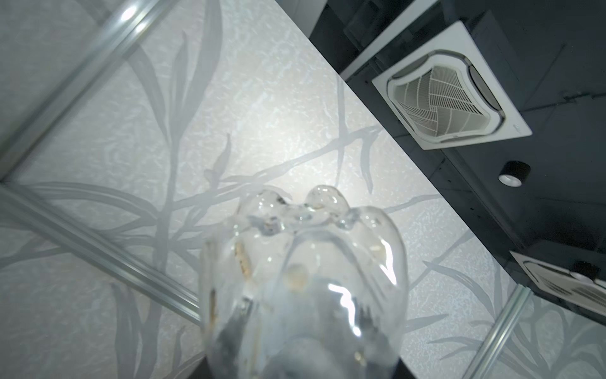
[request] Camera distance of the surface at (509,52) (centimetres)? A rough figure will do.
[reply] Roughly 146 cm
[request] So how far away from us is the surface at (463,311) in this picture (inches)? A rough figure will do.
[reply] Roughly 26 in
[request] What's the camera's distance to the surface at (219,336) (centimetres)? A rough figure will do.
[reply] Roughly 30 cm
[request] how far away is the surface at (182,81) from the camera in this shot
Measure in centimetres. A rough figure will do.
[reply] Roughly 40 cm
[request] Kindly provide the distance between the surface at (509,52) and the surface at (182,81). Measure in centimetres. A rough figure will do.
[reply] Roughly 209 cm
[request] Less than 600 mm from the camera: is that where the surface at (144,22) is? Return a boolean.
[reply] True
